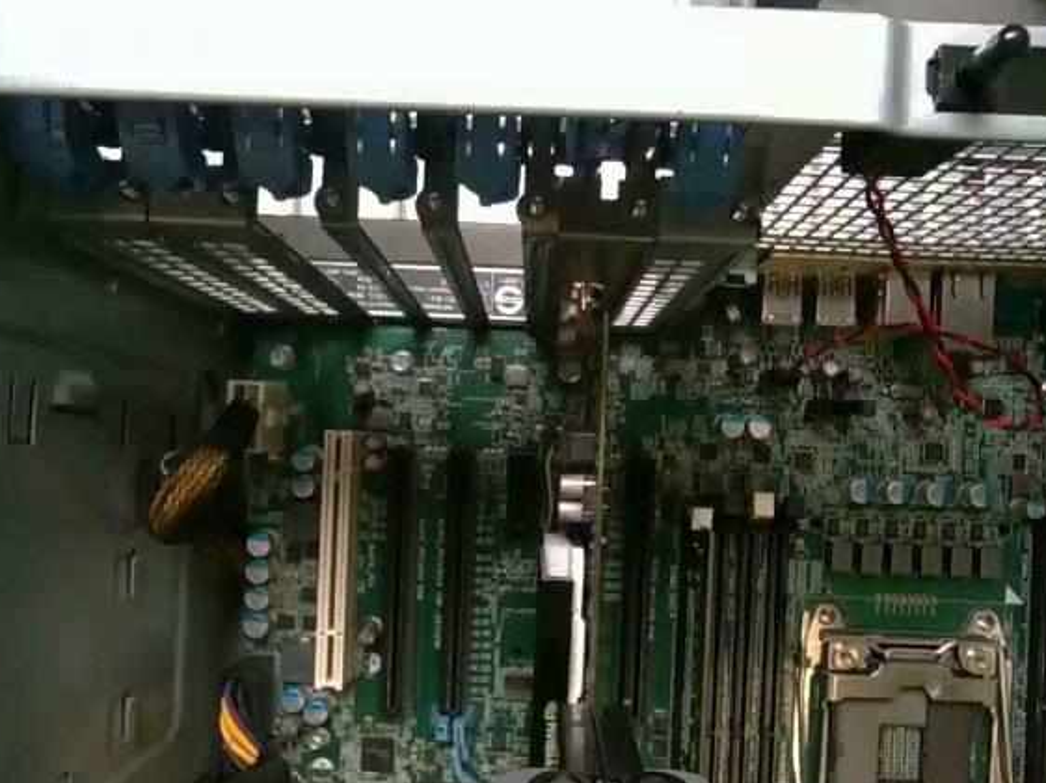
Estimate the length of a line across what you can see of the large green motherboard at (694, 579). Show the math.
Physical span: about 27.2 cm
Opposite edges: (249, 569), (1031, 587)
Span in pixels = sqrt((1031 - 249)^2 + (587 - 569)^2) = 782 px
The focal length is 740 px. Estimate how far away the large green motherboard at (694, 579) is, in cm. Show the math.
Depth = focal length * physical span / span in pixels = 740 * 27.2 / 782 = 25.7 cm
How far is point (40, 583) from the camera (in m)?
0.162
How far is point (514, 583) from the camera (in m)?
0.256
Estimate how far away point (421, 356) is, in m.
0.257
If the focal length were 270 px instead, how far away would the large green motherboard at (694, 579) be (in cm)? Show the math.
Depth = focal length * physical span / span in pixels = 270 * 27.2 / 782 = 9.4 cm
